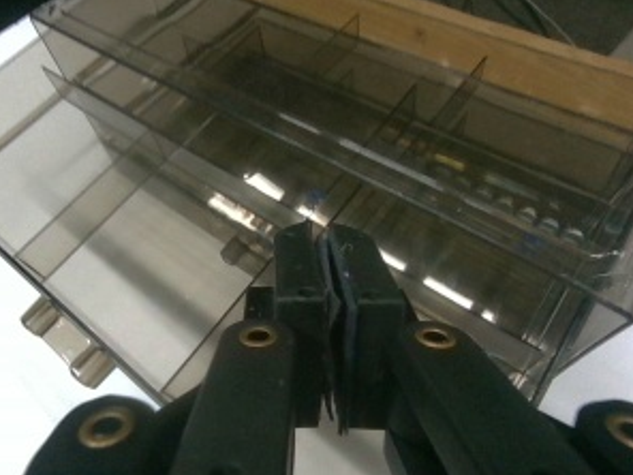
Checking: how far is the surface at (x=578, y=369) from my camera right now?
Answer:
That's 20.2 centimetres.
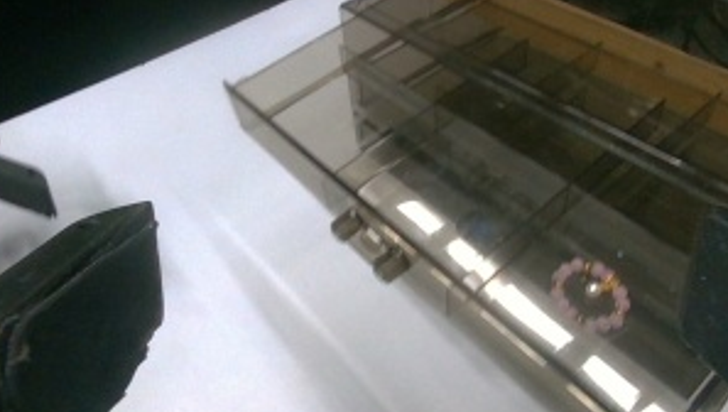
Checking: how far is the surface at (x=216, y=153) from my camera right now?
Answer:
That's 36.6 centimetres.
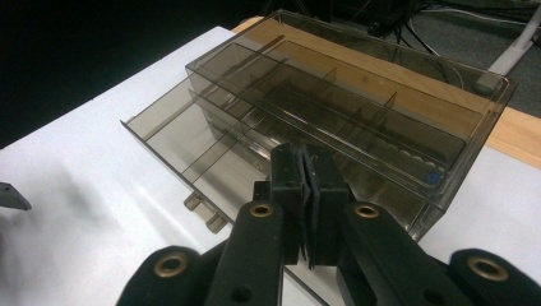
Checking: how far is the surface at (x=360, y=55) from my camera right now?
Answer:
That's 27.1 centimetres.
